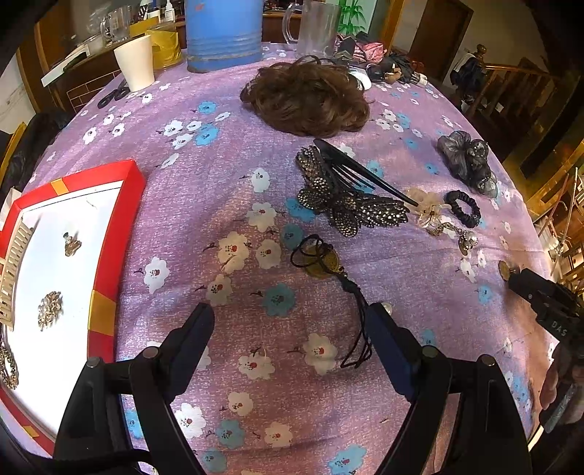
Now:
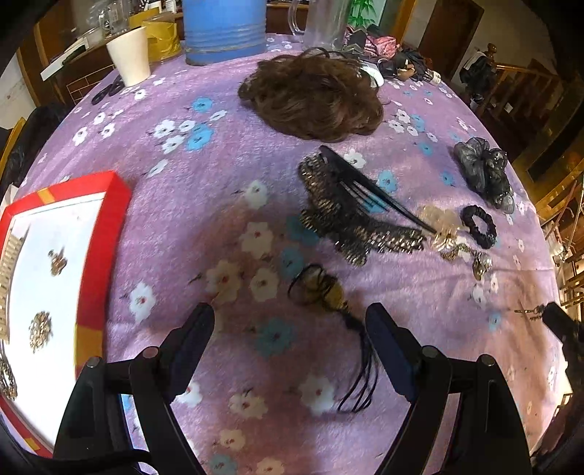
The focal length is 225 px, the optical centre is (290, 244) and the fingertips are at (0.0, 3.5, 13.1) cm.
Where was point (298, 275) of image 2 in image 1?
[299, 245]
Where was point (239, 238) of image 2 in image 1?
[246, 215]
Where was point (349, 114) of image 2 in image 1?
[338, 113]
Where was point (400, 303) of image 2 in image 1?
[391, 271]
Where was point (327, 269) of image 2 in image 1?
[324, 240]
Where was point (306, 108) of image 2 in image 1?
[300, 108]
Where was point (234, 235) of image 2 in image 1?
[241, 213]
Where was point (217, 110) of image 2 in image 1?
[221, 112]
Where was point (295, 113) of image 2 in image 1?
[291, 113]
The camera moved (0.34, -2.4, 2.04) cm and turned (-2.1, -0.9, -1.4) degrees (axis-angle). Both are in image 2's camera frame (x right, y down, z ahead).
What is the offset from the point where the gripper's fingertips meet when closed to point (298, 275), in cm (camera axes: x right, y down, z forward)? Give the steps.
Same point in image 1: (299, 245)
Lens distortion: small
Corrected for the turn = (299, 245) rotated by (2.1, 0.9, 1.4) degrees = (303, 237)
Parallax in y = 237 - 275 = -38 px
Pixels from centre = 237 - 244 = -7 px
Depth = (focal length × move down - pixels from centre × move ahead) / parallax = (225 × (-2.4) - (-7) × 2.04) / (-38) = (-540 - (-14.28)) / (-38) = -525.72 / (-38) = 13.8 cm
Right of the camera = (x - centre x) × depth / focal length = (298 - 290) × 13.8 / 225 = 0.5 cm
Down from the camera = (y - centre y) × depth / focal length = (275 - 244) × 13.8 / 225 = 1.9 cm
From the fingertips = (right, down, depth) - fingertips = (0.5, 1.9, 13.8) - (0.0, 3.5, 13.1) = (0.5, -1.6, 0.7) cm
Would the fingertips close on that exact spot? maybe
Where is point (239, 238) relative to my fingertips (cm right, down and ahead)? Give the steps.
Same point in image 1: (246, 215)
Lens distortion: small
Corrected for the turn = (246, 215) rotated by (2.1, 0.9, 1.4) degrees = (250, 206)
Parallax in y = 206 - 238 = -32 px
Pixels from centre = 206 - 244 = -38 px
Depth = (focal length × move down - pixels from centre × move ahead) / parallax = (225 × (-2.4) - (-38) × 2.04) / (-32) = (-540 - (-77.52)) / (-32) = -462.48 / (-32) = 14.5 cm
Right of the camera = (x - centre x) × depth / focal length = (239 - 290) × 14.5 / 225 = -3.3 cm
Down from the camera = (y - centre y) × depth / focal length = (238 - 244) × 14.5 / 225 = -0.4 cm
From the fingertips = (right, down, depth) - fingertips = (-3.3, -0.4, 14.5) - (0.0, 3.5, 13.1) = (-3.3, -3.9, 1.4) cm
Would the fingertips close on that exact spot? no
